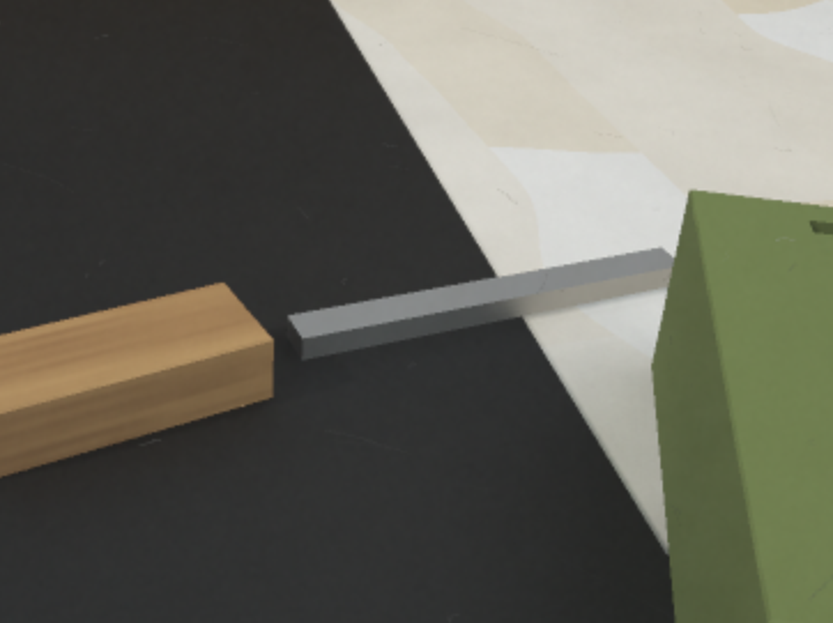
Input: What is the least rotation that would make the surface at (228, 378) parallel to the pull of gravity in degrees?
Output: 0°
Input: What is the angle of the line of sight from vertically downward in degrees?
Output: 57°
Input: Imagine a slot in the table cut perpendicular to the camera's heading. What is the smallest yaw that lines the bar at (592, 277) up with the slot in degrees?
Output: 26°
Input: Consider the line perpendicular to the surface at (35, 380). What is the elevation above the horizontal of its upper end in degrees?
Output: 90°
